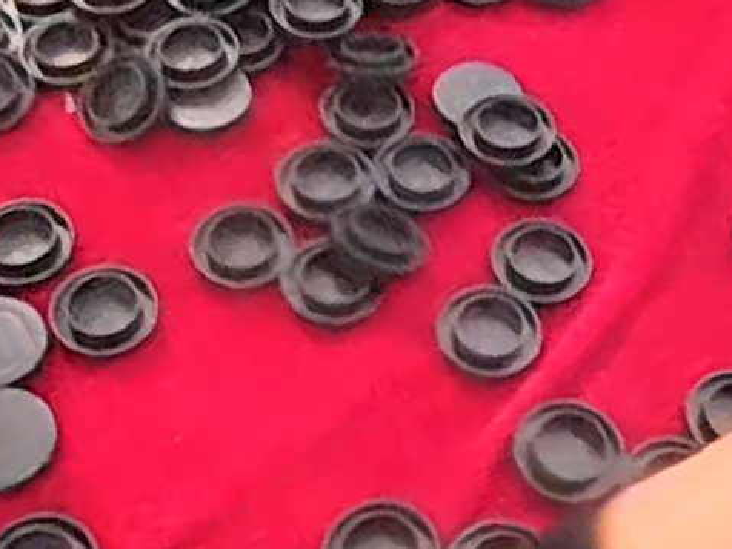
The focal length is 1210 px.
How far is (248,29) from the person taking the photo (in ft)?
1.49

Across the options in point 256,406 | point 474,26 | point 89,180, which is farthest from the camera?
point 474,26

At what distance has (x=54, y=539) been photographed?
349 millimetres

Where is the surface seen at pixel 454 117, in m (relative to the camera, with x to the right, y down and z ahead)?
(0.032, -0.057, 0.438)

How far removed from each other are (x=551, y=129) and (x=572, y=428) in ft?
0.39

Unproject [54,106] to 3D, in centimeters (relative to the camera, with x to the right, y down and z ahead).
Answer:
(-11.2, -6.0, 44.3)

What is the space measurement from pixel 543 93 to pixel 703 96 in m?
0.06

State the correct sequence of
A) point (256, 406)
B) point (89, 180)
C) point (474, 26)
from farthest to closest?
point (474, 26), point (89, 180), point (256, 406)

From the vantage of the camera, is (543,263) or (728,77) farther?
(728,77)

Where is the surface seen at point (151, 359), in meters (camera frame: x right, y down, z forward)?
(-0.068, 0.027, 0.390)

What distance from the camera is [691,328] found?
40.0 cm

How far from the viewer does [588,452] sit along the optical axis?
1.205ft

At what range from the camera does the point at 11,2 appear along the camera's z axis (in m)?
0.47

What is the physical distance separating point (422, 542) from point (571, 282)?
10.9cm

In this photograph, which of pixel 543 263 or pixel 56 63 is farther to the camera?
pixel 56 63

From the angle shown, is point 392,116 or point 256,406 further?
point 392,116

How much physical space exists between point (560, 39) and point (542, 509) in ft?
0.63

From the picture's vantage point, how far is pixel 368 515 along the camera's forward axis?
0.35 meters

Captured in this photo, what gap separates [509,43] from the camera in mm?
462

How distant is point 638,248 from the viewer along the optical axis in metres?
0.42

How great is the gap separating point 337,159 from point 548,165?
7.5cm

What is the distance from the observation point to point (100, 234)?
1.354ft
